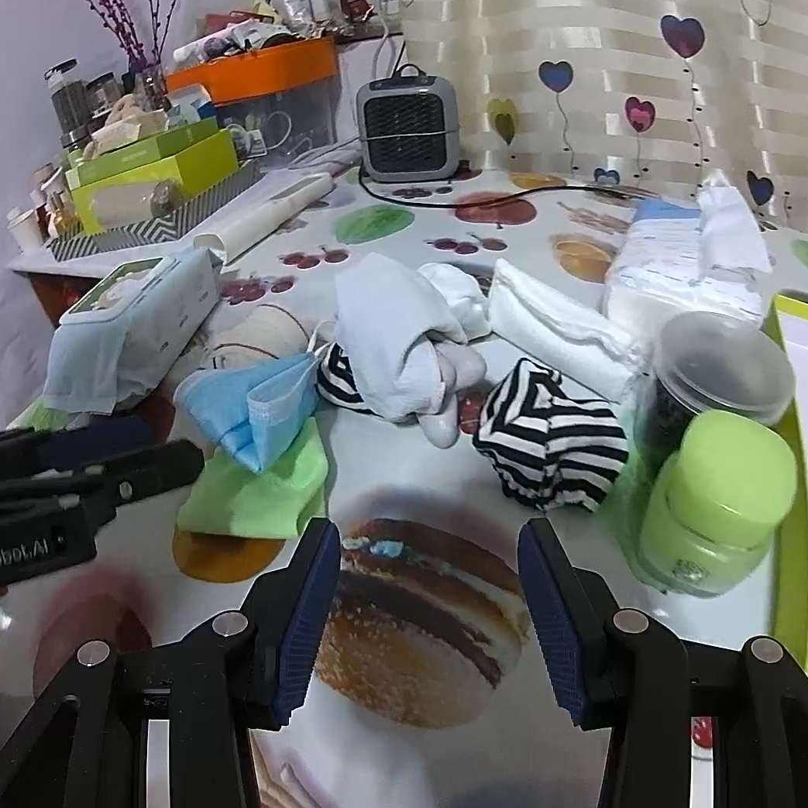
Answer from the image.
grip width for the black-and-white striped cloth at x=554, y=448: 6.9 centimeters
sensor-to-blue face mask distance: 19.2 centimeters
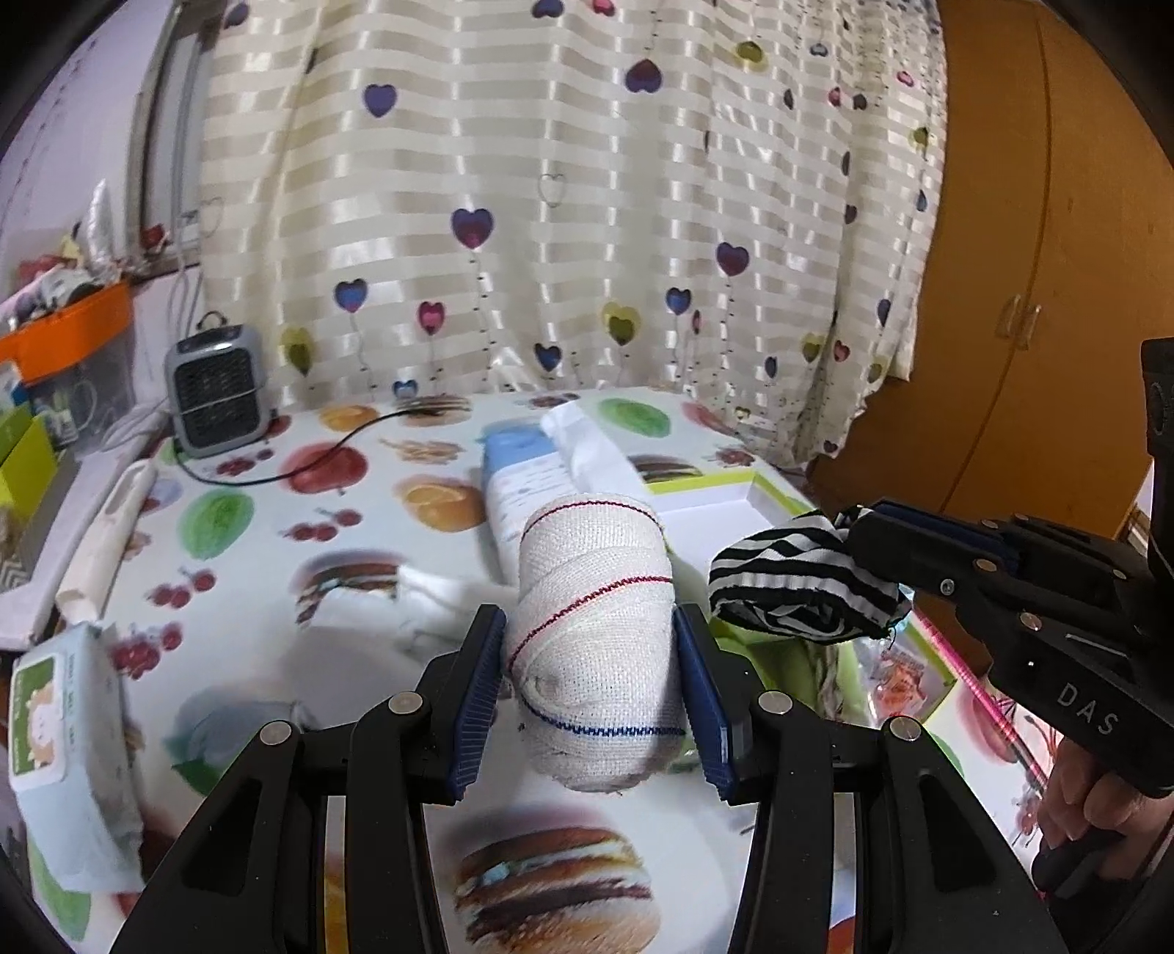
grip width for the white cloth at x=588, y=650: 4.1 centimeters
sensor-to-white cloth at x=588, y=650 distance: 9.5 centimeters
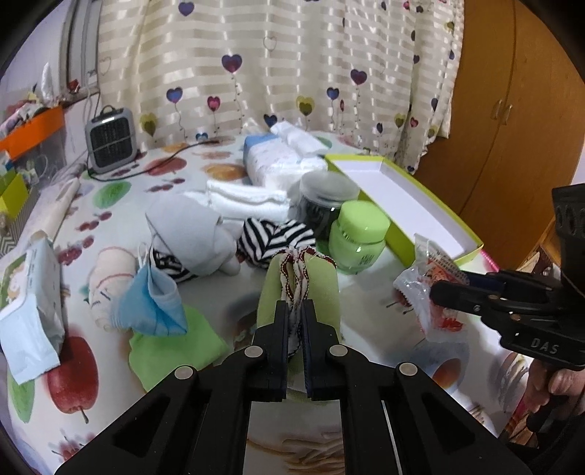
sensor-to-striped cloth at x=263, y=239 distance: 21.2 centimeters
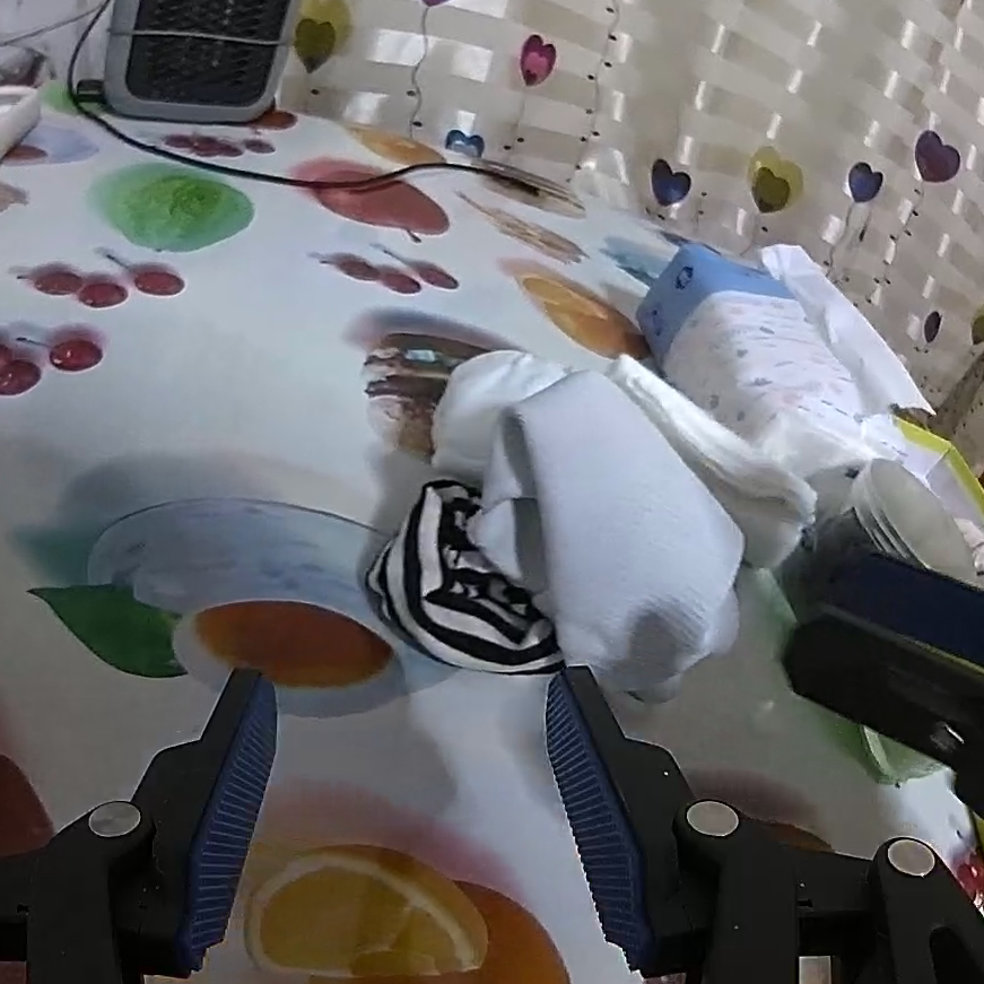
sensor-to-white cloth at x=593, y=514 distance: 15.8 centimeters
